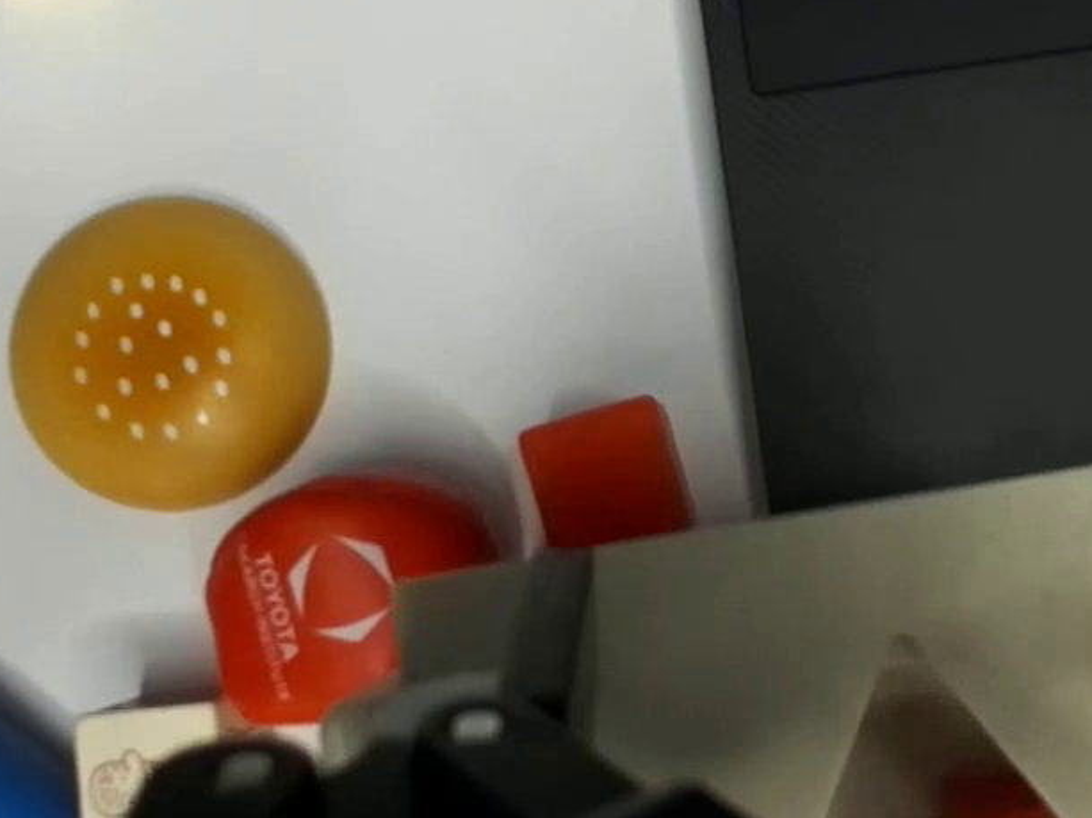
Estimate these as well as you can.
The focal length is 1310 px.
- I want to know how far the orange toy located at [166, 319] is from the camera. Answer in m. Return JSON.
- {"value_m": 0.279}
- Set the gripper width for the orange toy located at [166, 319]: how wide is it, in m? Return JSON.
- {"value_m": 0.068}
